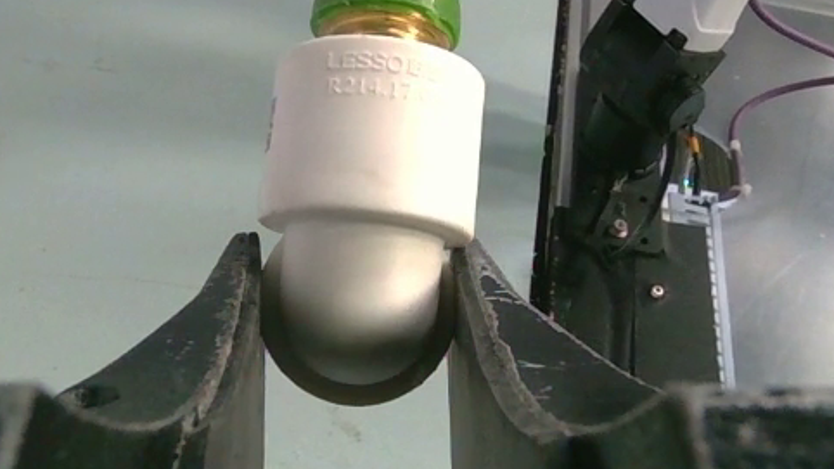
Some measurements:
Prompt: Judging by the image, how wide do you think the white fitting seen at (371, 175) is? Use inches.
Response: 1.4 inches

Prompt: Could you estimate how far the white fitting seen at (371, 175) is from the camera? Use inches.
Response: 4.6 inches

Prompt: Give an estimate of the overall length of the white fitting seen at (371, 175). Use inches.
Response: 2.2 inches

